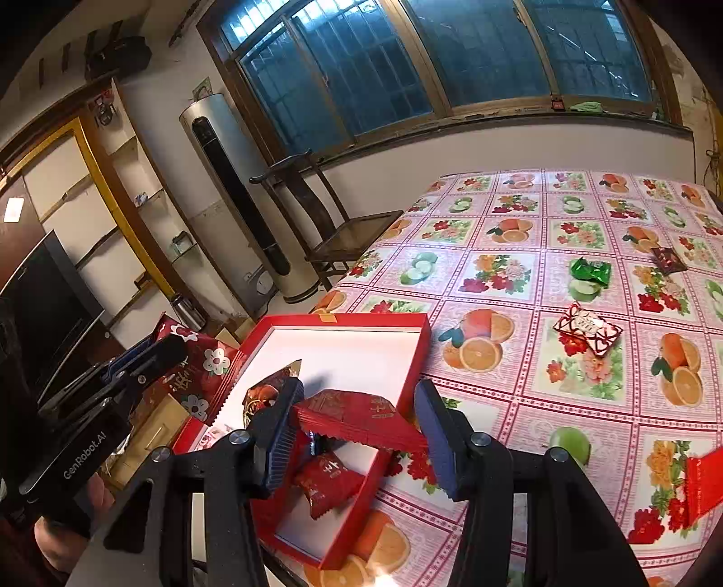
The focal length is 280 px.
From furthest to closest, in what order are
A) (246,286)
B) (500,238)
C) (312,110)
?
(246,286) → (312,110) → (500,238)

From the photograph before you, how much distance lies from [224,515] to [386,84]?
183.7 centimetres

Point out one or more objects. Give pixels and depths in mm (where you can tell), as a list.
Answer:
- table [520, 280]: 312 mm
- flat red packet [357, 418]
- dark red packet [669, 260]
- small red packet [328, 481]: 177 mm
- bright red packet [705, 486]
- green packet [590, 271]: 245 mm

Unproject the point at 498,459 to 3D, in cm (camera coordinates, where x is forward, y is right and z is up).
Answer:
(6.5, 4.1, -4.3)

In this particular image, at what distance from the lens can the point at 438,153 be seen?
1.229 meters

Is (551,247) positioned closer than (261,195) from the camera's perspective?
Yes

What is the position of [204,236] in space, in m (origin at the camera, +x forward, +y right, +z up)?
(1.826, -1.155, 0.570)

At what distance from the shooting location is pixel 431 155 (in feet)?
4.108

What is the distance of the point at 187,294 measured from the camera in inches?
66.67

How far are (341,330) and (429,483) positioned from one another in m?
0.224

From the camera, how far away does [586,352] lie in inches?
7.86

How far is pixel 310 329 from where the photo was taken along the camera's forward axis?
39.3 cm

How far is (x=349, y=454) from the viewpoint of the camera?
22.5 cm

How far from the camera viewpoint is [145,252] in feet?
4.769

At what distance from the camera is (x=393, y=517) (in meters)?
0.170

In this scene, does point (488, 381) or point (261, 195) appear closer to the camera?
point (488, 381)

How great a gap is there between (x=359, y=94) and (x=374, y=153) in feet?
1.492

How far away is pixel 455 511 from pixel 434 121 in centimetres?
158.2
